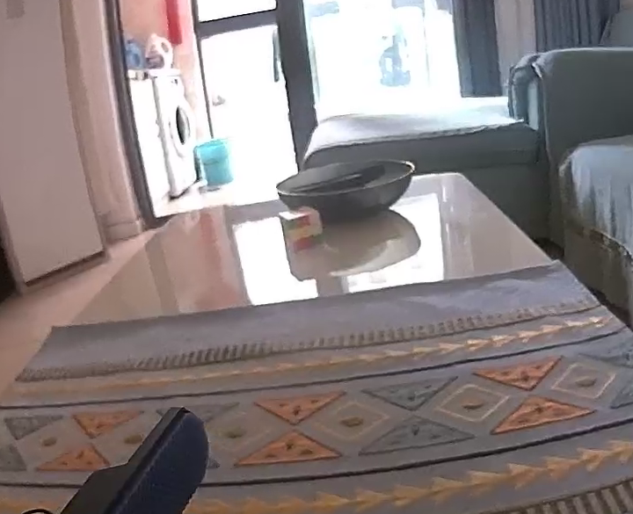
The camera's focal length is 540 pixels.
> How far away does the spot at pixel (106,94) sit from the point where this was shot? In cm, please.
255.4
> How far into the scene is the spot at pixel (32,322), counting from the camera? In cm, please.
184.6
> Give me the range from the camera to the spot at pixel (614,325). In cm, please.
47.5
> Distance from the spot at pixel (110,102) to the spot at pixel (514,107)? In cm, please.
197.9
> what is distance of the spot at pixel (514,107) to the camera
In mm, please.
1655
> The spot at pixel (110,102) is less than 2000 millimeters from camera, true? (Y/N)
N
